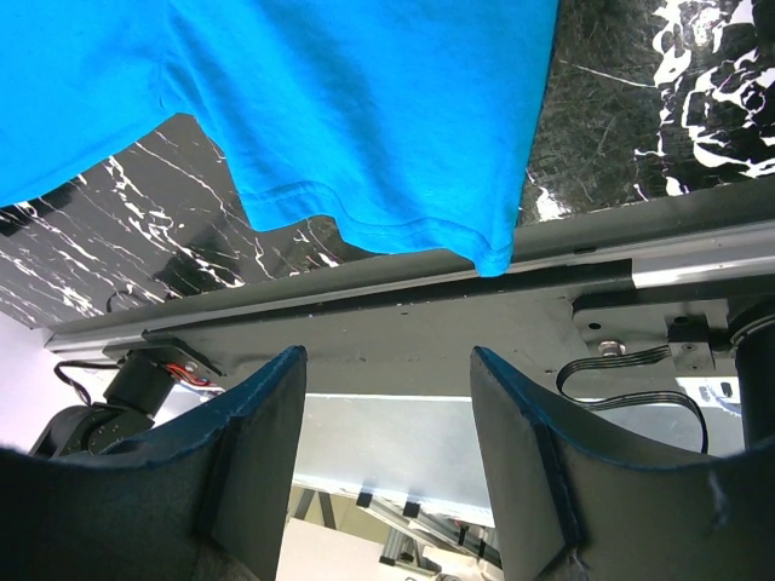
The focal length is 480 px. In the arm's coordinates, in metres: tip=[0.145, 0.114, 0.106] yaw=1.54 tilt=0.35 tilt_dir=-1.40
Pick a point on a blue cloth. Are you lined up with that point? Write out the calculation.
Blue cloth: pixel (378, 115)
Spot straight below the gripper: (463, 170)
Offset right in the picture ≈ -0.037 m
Offset up in the picture ≈ 0.021 m
Picture right, in the arm's axes = (cos(yaw), sin(yaw)) = (cos(1.54), sin(1.54)) = (0.031, 1.000)
Picture up, in the arm's axes = (-sin(yaw), cos(yaw)) = (-1.000, 0.031)
Move = offset right × picture right + offset up × picture up = -0.037 × (0.031, 1.000) + 0.021 × (-1.000, 0.031) = (-0.022, -0.036) m
Goal = tip + move = (0.145, 0.114) + (-0.022, -0.036) = (0.123, 0.078) m
Length of the move = √((-0.022)² + (-0.036)²) = 0.042 m
Lined up (within 0.02 m)? 0.042 ≥ 0.02, so no
